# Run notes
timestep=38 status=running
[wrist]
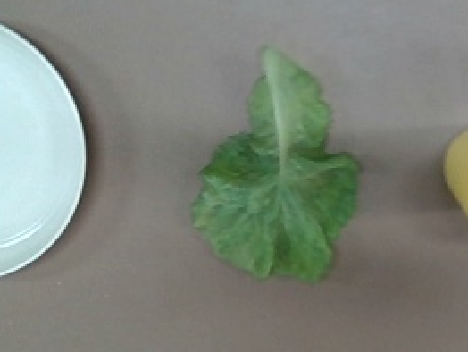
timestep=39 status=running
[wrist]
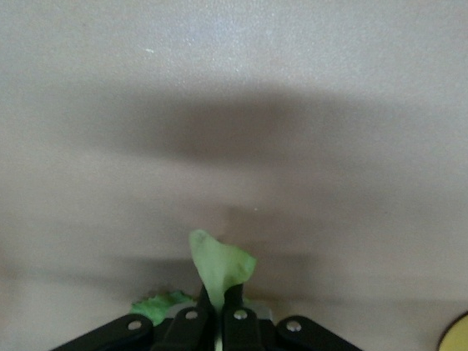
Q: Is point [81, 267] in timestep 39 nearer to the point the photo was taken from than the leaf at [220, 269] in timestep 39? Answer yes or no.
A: no
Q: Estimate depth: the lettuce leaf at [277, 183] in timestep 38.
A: 19.9 inches
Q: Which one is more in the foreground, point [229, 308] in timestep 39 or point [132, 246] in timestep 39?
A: point [229, 308] in timestep 39
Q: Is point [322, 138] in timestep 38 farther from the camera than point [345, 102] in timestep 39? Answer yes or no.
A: yes
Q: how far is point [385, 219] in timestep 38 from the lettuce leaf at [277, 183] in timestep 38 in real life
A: 3.4 inches
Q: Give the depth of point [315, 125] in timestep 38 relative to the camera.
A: 19.7 inches
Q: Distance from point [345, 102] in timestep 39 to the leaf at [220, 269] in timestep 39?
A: 3.6 inches
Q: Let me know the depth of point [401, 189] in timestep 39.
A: 5.9 inches
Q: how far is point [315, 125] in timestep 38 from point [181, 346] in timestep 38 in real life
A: 8.2 inches
